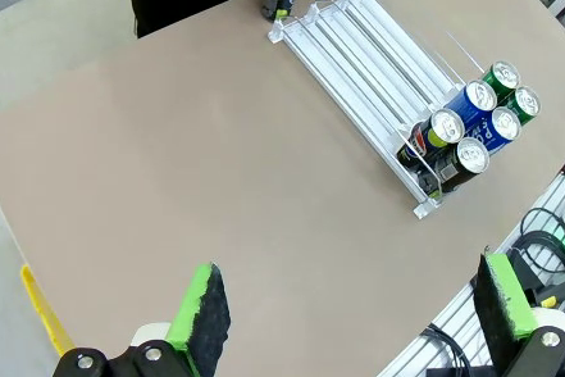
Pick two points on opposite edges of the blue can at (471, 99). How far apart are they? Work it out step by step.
Real size ~ 4.9 cm
Edges: (462, 89), (486, 115)
Apparent size = sqrt((486 - 462)**2 + (115 - 89)**2) = 35 px
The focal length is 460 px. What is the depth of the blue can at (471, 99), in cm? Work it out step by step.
Distance from the camera = focal length * real size / apparent size = 460 * 4.9 / 35 = 64.4 cm
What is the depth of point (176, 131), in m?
0.623
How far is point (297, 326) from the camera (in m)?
0.561
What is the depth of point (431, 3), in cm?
90.0
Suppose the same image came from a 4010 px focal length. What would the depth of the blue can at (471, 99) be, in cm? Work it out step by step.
Distance from the camera = focal length * real size / apparent size = 4010 * 4.9 / 35 = 561.4 cm
